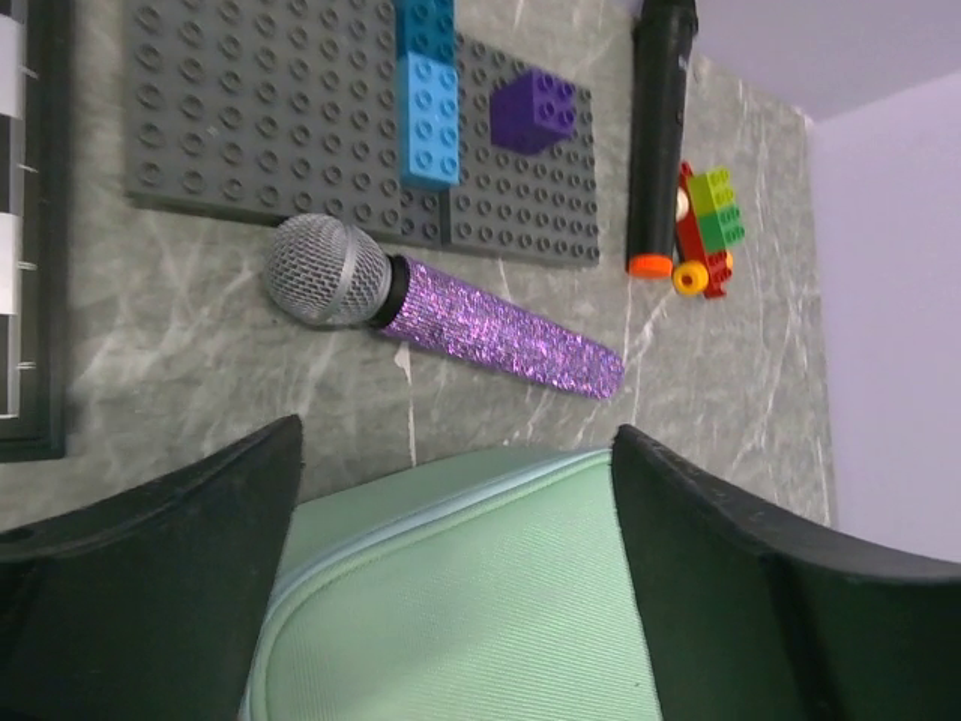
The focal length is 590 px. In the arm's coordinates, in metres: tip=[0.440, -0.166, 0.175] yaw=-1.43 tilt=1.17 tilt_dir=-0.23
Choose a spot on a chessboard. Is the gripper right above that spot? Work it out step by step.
Chessboard: at (35, 26)
Spot straight below the gripper: (244, 441)
Error right in the picture: about -0.095 m
Error up in the picture: about 0.149 m
Picture right, in the arm's axes = (cos(yaw), sin(yaw)) = (cos(-1.43), sin(-1.43)) = (0.140, -0.990)
Picture up, in the arm's axes = (-sin(yaw), cos(yaw)) = (0.990, 0.140)
Move = error right * picture right + error up * picture up = -0.095 * (0.140, -0.990) + 0.149 * (0.990, 0.140) = (0.134, 0.115) m
Target = tip + move = (0.440, -0.166) + (0.134, 0.115) = (0.574, -0.051) m
Length of the move = sqrt(0.134^2 + 0.115^2) = 0.177 m
Lined up (within 0.02 m)? 0.177 >= 0.02, so no
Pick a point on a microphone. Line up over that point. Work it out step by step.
Microphone: at (328, 274)
Spot straight below the gripper: (244, 441)
Error right in the picture: about 0.014 m
Error up in the picture: about 0.071 m
Picture right, in the arm's axes = (cos(yaw), sin(yaw)) = (cos(-1.43), sin(-1.43)) = (0.140, -0.990)
Picture up, in the arm's axes = (-sin(yaw), cos(yaw)) = (0.990, 0.140)
Move = error right * picture right + error up * picture up = 0.014 * (0.140, -0.990) + 0.071 * (0.990, 0.140) = (0.072, -0.004) m
Target = tip + move = (0.440, -0.166) + (0.072, -0.004) = (0.512, -0.170) m
Length of the move = sqrt(0.072^2 + (-0.004)^2) = 0.072 m
Lined up to begin with (within 0.02 m)? 0.072 >= 0.02, so no
